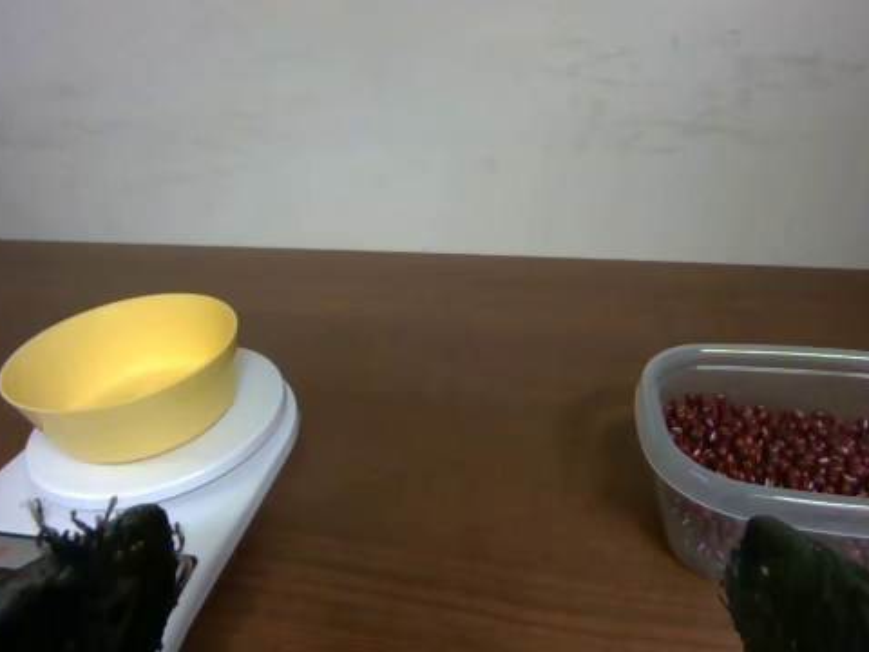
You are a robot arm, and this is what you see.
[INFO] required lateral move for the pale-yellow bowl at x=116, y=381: left
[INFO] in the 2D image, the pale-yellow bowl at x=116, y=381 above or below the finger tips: above
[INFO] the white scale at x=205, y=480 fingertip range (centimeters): 25.3
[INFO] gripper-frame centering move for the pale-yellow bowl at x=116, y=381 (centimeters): left by 21.4 and down by 11.1
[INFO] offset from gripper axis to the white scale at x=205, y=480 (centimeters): left by 13.4 and down by 12.9
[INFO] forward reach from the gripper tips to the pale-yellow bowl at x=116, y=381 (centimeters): 24.1
